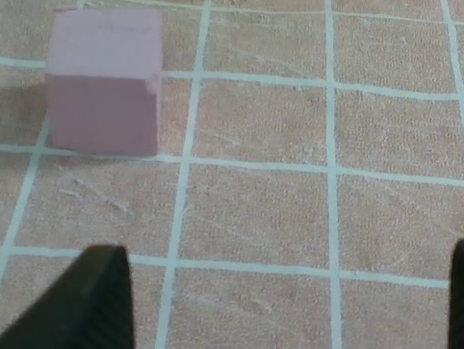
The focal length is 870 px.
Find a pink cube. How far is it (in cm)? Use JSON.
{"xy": [105, 46], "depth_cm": 27.2}
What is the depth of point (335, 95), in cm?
31.3
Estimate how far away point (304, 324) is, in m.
0.245
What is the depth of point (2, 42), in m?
0.322
